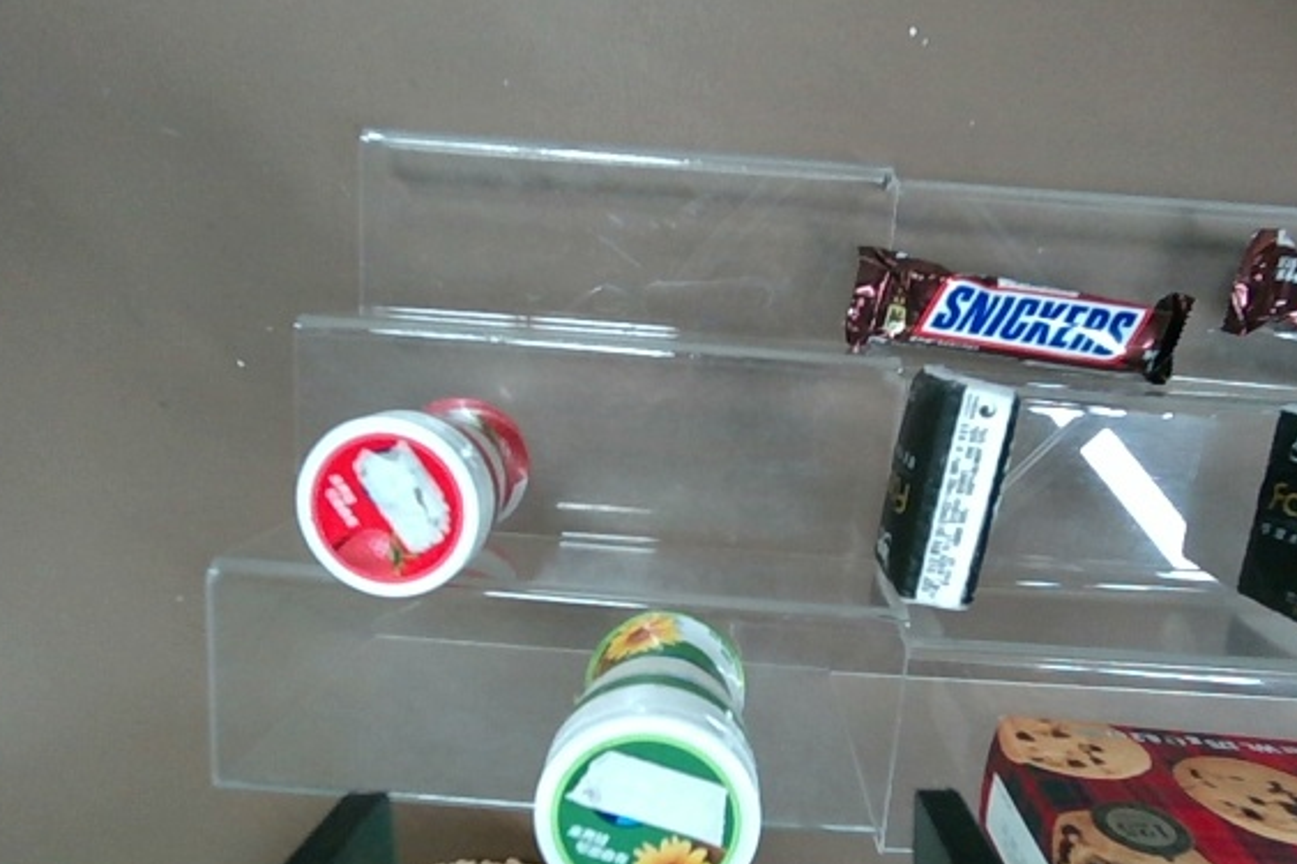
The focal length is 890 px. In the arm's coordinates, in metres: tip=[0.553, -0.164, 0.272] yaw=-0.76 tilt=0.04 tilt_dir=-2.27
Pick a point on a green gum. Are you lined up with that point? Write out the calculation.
Green gum: pixel (648, 800)
Spot straight below the gripper: (693, 515)
Offset right in the image: about -0.006 m
Offset up in the image: about -0.027 m
Image right, in the arm's axes = (cos(yaw), sin(yaw)) = (cos(-0.76), sin(-0.76)) = (0.725, -0.689)
Image up, in the arm's axes = (-sin(yaw), cos(yaw)) = (0.689, 0.725)
Move = offset right * image right + offset up * image up = -0.006 * (0.725, -0.689) + (-0.027) * (0.689, 0.725) = (-0.023, -0.015) m
Goal = tip + move = (0.553, -0.164) + (-0.023, -0.015) = (0.530, -0.179) m
Length of the move = sqrt((-0.023)^2 + (-0.015)^2) = 0.027 m
Lined up (within 0.02 m)? 0.027 >= 0.02, so no
